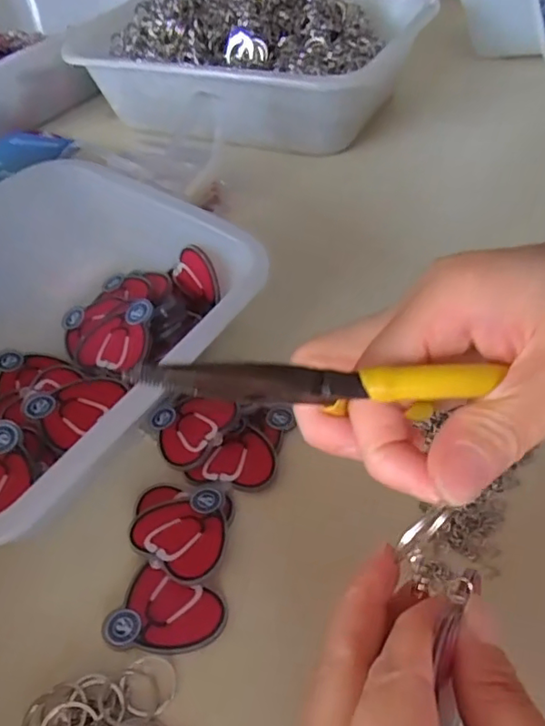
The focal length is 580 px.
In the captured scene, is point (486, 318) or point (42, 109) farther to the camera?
point (42, 109)

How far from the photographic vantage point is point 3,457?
28.7cm

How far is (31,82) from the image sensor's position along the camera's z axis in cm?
65.0

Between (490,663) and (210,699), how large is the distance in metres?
0.135

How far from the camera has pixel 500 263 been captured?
0.157 metres

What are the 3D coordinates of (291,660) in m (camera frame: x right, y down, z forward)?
(0.008, 0.132, 0.243)

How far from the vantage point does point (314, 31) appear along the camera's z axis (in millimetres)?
591

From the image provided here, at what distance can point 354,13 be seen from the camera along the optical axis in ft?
2.077

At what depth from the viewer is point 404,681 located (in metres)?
0.138

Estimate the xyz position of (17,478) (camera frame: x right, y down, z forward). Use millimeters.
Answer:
(-126, 59, 281)

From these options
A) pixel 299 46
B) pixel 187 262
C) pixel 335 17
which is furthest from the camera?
pixel 335 17

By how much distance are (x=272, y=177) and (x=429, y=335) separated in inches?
16.42

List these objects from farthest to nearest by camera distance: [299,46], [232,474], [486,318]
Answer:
[299,46]
[232,474]
[486,318]

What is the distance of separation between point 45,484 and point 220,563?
9.0cm

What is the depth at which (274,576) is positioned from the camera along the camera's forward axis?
268 millimetres

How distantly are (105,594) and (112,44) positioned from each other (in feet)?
1.970

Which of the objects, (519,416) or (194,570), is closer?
(519,416)

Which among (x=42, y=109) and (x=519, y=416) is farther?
(x=42, y=109)

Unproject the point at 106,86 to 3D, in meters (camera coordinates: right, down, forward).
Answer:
(-0.167, -0.272, 0.615)

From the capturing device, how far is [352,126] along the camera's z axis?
552 mm

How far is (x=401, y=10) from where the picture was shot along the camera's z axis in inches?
24.95

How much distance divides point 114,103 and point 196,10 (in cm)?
11.9

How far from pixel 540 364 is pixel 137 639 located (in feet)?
0.685
